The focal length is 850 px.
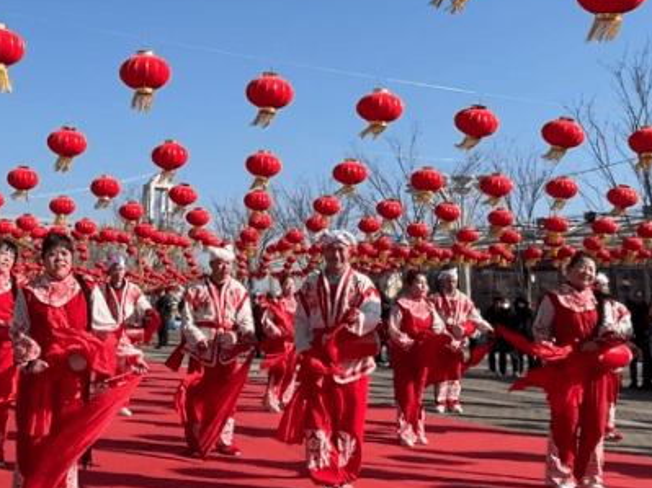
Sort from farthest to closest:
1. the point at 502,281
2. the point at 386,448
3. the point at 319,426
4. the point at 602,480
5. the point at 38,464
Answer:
1. the point at 502,281
2. the point at 386,448
3. the point at 602,480
4. the point at 319,426
5. the point at 38,464

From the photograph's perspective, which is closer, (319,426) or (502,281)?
(319,426)

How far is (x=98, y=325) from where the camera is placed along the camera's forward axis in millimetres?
5219

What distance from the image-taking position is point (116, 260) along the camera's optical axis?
20.4 ft

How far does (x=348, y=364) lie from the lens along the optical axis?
18.9 ft

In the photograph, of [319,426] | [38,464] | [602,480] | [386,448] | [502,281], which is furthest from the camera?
[502,281]

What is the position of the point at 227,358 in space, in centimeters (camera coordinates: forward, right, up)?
(708, -83, -93)

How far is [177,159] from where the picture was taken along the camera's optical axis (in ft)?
43.9

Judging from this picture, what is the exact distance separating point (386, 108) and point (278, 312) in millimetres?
3129

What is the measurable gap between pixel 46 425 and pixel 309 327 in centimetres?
191

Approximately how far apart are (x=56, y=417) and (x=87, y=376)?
297mm

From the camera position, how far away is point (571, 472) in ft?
21.4

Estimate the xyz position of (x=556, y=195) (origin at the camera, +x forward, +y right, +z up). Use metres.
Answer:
(16.25, 4.03, 0.94)

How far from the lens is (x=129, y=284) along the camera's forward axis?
5649 mm

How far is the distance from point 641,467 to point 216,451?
350cm

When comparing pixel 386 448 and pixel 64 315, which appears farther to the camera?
pixel 386 448

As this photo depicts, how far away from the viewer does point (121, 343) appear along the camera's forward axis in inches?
206

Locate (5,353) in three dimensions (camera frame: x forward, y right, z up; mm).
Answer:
(6271, -2437, -837)

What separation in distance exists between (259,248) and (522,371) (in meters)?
21.4

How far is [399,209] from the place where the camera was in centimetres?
1955

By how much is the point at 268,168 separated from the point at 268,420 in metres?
4.79

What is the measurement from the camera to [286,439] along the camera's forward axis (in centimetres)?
592

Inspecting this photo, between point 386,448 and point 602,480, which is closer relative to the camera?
point 602,480
